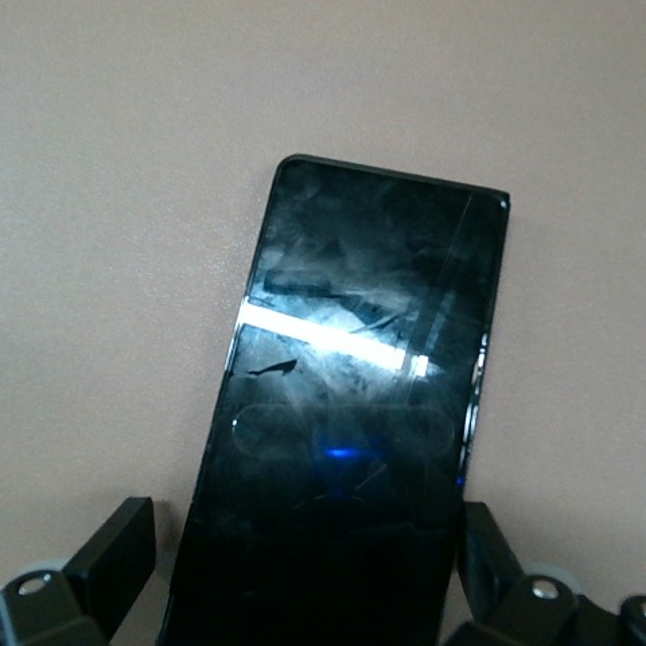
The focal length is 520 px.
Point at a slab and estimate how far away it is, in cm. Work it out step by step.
Location: (355, 431)
Edges: (219, 394), (469, 448)
Span in pixels = √((469 − 219)² + (448 − 394)²) = 256 px
True span ≈ 7.0 cm
Distance = focal length × true span ÷ span in pixels = 520 × 7.0 ÷ 256 = 14.2 cm
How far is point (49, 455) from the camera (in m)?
0.155
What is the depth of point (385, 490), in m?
0.138
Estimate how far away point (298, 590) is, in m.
0.135
